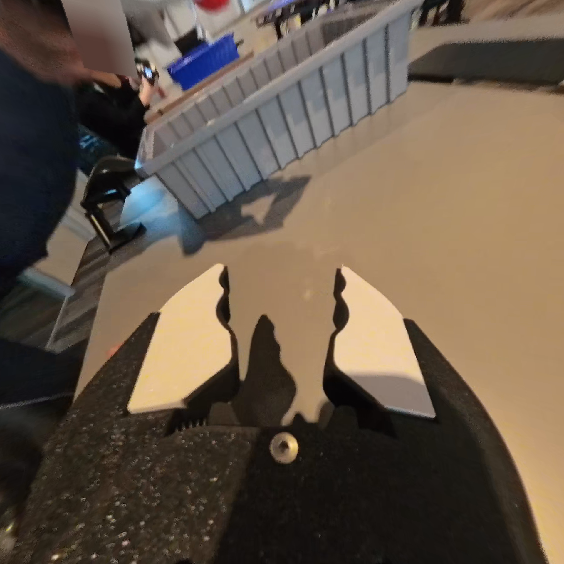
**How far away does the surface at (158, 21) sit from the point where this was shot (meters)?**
Roughly 0.141 meters.

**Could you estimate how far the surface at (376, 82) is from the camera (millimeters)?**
Roughly 338 millimeters.

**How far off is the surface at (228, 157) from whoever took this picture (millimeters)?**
Roughly 328 millimeters.

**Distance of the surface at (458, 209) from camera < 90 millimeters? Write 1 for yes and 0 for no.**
0

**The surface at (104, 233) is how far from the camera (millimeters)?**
Roughly 477 millimeters.

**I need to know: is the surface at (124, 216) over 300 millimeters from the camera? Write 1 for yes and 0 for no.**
1

